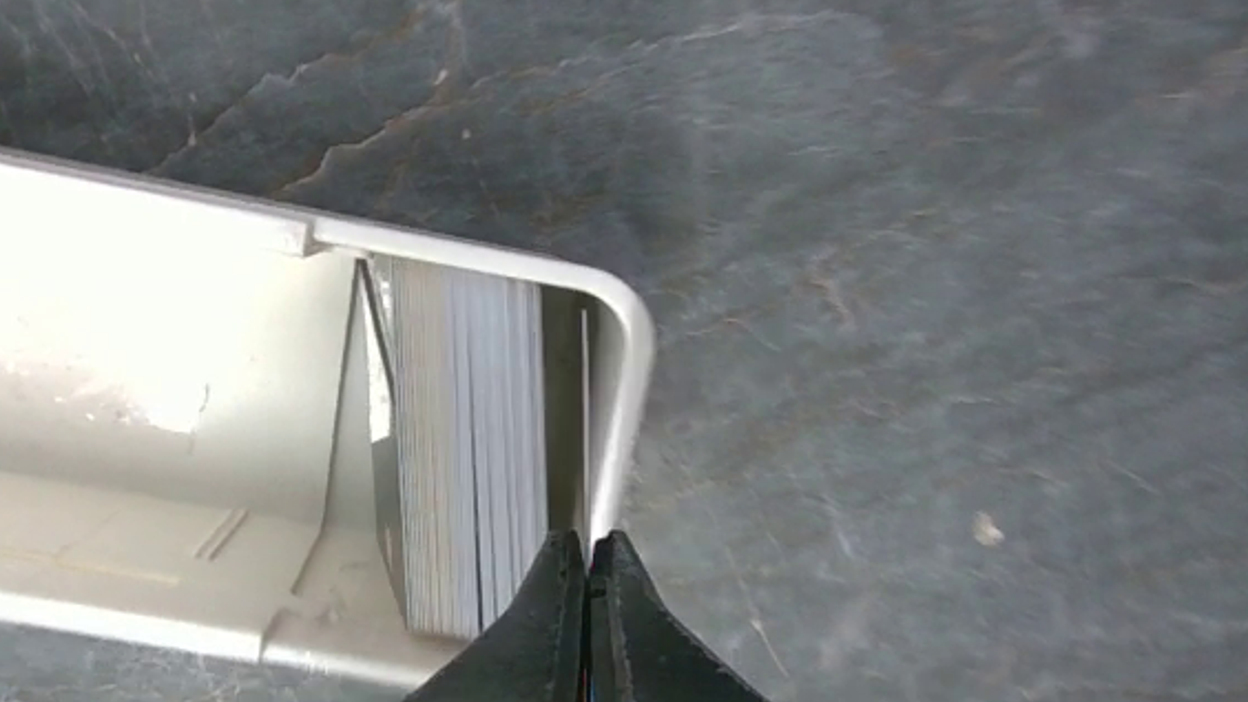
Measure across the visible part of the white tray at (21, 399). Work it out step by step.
Actual span ≈ 9.5 cm
Edges: (95, 634), (165, 185)
Span in pixels = √((165 − 95)² + (634 − 185)²) = 454 px
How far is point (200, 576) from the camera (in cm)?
22.1
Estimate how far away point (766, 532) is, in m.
0.272
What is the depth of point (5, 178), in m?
0.178
